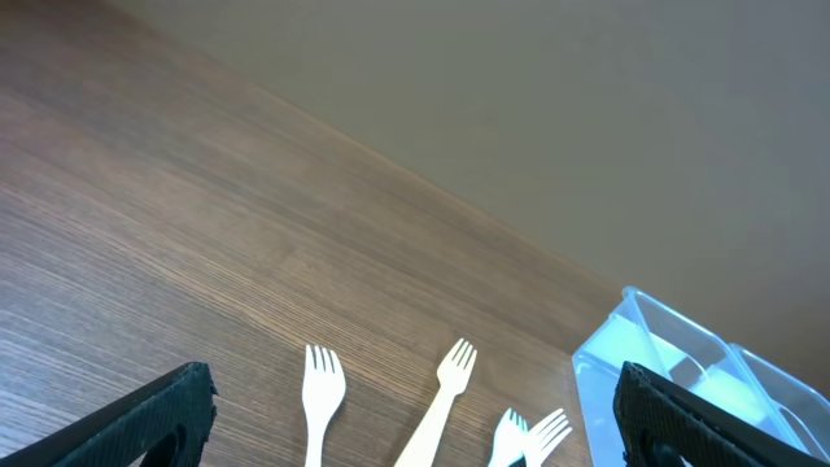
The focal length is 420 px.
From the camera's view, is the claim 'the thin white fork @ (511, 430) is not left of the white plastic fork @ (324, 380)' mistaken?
No
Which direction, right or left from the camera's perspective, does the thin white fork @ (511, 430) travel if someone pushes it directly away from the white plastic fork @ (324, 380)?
Right
